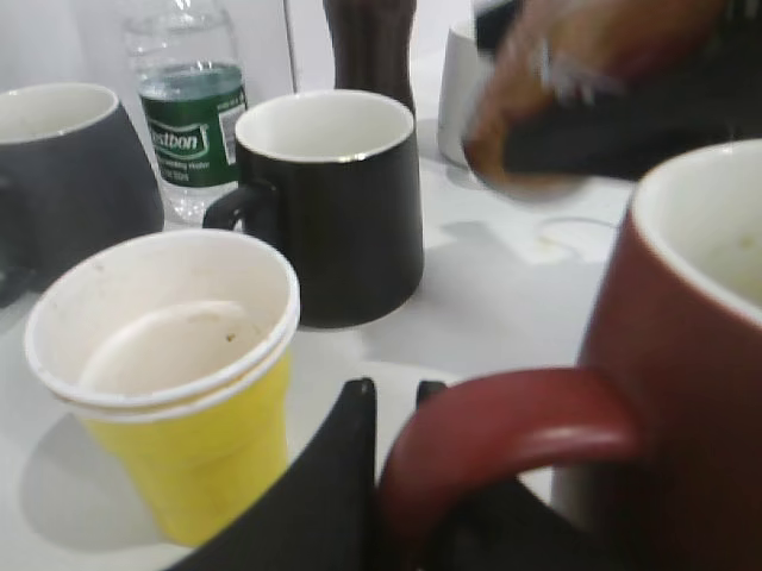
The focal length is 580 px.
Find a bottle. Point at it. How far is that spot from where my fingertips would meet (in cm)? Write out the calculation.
Where the fingertips would meet: at (394, 438), depth ≈ 12.0 cm
Bottle: at (181, 42), depth ≈ 29.9 cm
Forward = object depth − fingertip depth = 29.9 − 12.0 = 17.9 cm
Right of the fingertips ≈ -10.4 cm
Down from the fingertips ≈ -14.9 cm
Total distance = √(forward² + right² + down²) = √(17.9² + (-10.4)² + (-14.9)²) = 25.5 cm
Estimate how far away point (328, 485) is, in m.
0.079
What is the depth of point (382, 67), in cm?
37.6
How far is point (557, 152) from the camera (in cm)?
16.9
